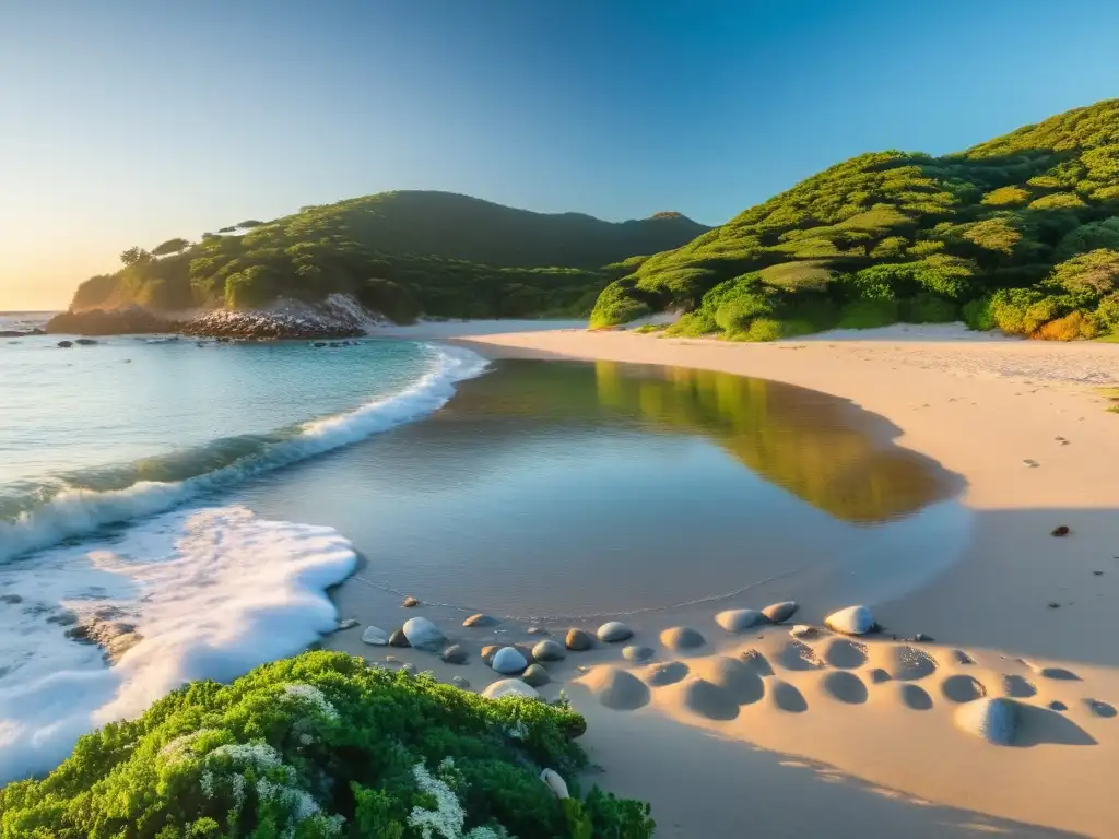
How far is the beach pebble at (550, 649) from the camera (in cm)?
395.5
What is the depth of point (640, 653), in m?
3.949
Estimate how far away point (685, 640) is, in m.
4.098
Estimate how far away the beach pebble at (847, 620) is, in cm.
415.2
